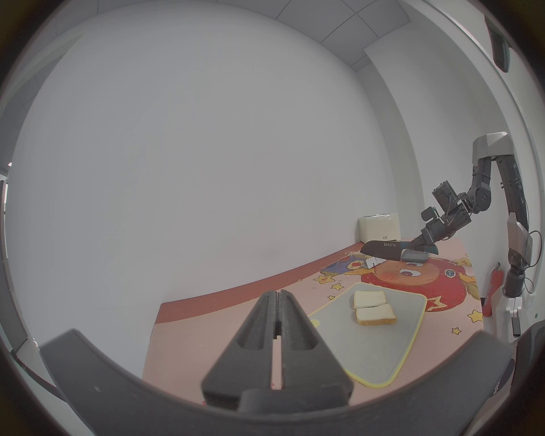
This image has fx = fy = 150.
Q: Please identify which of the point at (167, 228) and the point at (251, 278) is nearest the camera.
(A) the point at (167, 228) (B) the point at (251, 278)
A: (A) the point at (167, 228)
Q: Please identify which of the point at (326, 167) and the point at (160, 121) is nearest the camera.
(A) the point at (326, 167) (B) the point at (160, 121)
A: (B) the point at (160, 121)
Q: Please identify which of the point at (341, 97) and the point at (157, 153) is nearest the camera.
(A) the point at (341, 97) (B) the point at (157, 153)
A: (B) the point at (157, 153)
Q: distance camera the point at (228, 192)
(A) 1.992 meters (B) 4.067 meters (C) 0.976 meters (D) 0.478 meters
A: (D) 0.478 meters
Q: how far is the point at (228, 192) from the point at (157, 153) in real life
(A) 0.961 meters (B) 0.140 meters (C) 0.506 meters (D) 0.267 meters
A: (D) 0.267 meters
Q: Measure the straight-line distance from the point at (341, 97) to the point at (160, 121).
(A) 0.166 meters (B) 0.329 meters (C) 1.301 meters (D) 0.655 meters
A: (C) 1.301 meters
